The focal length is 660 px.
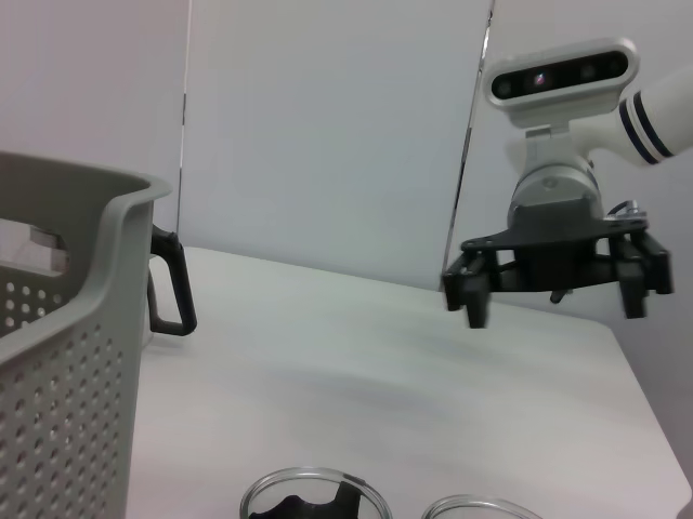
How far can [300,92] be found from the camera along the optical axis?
89.6 cm

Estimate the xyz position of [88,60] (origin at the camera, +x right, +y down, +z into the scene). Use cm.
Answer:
(-34.1, -27.7, 90.3)

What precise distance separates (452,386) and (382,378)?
6.3 cm

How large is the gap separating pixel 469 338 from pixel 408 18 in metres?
0.42

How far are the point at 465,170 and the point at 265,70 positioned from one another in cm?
30.1

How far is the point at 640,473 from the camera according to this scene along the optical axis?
1.638 ft

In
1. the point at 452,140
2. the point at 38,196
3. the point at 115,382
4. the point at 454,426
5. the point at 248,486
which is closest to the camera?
the point at 115,382

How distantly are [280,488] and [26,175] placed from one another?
238mm

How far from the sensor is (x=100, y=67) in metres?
0.90

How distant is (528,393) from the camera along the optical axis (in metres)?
0.61

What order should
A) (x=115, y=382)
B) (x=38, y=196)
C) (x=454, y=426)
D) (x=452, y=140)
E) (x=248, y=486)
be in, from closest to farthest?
(x=115, y=382) → (x=38, y=196) → (x=248, y=486) → (x=454, y=426) → (x=452, y=140)

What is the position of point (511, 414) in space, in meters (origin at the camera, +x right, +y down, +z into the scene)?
(0.145, 0.128, 0.561)

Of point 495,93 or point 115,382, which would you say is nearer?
point 115,382

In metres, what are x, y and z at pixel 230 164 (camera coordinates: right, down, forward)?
(-0.156, -0.141, 0.938)

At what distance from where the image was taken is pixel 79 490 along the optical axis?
280 millimetres

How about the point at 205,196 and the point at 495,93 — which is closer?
the point at 495,93

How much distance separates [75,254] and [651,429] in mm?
487

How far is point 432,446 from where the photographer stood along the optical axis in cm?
49.4

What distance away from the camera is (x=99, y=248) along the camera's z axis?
259 millimetres

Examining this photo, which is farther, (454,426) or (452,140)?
(452,140)

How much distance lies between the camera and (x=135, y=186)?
0.33 meters

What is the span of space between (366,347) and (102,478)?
0.39m

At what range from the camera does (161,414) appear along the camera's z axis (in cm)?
48.9
